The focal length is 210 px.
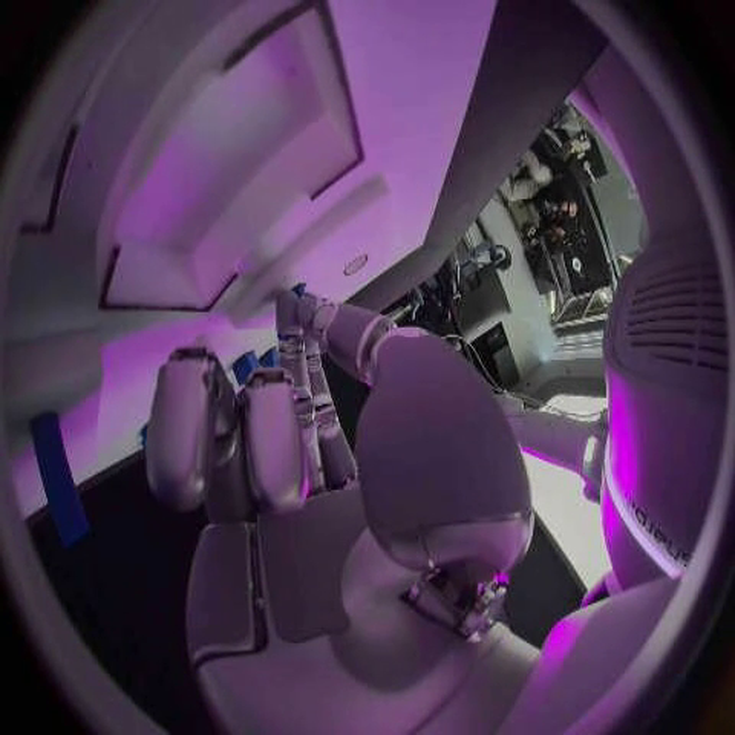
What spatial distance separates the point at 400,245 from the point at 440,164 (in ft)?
0.315

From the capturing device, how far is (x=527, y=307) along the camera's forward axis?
2470mm

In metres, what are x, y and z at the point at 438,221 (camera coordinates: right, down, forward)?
(0.086, -0.131, 0.200)

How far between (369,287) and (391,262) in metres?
0.064

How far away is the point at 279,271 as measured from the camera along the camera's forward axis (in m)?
0.103

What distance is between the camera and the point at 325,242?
4.15 inches

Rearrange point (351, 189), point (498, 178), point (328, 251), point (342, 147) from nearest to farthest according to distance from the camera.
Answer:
point (342, 147) → point (351, 189) → point (328, 251) → point (498, 178)

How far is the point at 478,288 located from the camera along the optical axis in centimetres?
135.5

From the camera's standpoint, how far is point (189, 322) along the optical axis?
8.2cm

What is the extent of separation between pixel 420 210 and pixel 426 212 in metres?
0.014

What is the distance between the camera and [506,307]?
4.055 feet

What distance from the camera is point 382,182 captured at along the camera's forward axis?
0.091 metres

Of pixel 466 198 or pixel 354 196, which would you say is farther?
pixel 466 198

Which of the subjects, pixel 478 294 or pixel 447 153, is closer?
pixel 447 153

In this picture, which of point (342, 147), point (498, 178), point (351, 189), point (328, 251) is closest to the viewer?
point (342, 147)

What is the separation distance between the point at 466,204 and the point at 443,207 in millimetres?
53

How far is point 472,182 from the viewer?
0.484 feet

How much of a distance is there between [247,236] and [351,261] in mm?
107

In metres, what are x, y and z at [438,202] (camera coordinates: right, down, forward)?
(0.069, -0.118, 0.156)

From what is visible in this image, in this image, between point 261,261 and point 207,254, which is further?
point 261,261

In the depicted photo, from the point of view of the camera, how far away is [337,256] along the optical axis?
12.9cm

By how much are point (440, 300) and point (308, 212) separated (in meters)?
0.720

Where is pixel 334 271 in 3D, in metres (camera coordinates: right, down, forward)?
(-0.021, -0.057, 0.149)
